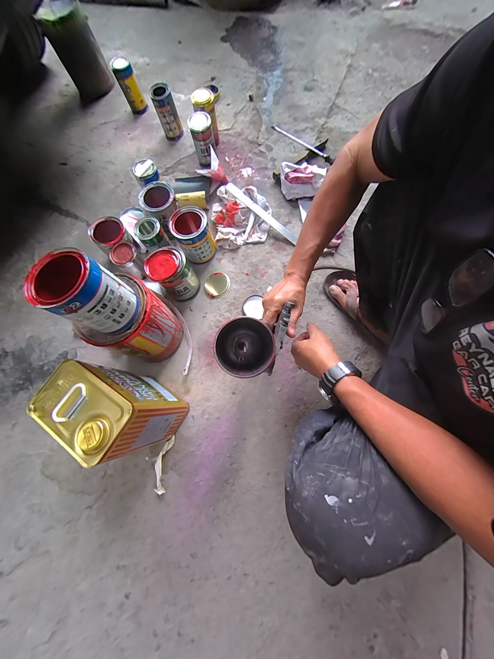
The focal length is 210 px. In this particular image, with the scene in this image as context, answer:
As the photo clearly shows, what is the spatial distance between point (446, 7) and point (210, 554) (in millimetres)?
2045

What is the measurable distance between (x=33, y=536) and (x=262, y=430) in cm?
59.6

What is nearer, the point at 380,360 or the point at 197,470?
the point at 197,470

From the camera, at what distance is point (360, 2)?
0.898 metres

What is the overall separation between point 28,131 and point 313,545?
1333 millimetres

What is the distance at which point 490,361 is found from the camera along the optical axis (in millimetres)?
171

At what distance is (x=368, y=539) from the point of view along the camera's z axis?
0.196m

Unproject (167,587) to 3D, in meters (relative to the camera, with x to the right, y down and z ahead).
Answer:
(-0.179, 0.576, 0.478)

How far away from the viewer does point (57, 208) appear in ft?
2.406

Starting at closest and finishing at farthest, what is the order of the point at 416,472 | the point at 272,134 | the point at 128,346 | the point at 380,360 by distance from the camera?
the point at 416,472, the point at 128,346, the point at 380,360, the point at 272,134

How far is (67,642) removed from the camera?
45.3 cm

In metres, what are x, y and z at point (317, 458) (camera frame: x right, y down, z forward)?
(0.083, 0.153, 0.253)

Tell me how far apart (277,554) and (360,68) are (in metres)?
1.608

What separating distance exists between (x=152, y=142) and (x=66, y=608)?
1335 mm

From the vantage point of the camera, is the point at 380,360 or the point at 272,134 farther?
the point at 272,134

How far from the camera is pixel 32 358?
0.620 meters

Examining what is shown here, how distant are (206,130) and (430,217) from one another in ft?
2.385

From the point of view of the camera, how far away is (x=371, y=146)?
11.55 inches

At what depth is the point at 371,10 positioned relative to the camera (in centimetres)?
88.5

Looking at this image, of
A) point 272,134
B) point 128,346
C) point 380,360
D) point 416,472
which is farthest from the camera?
point 272,134

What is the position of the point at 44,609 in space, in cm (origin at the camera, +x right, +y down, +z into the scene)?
(-44.5, 61.5, 47.0)

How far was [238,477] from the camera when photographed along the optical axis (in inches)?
20.82

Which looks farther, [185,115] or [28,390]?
[185,115]
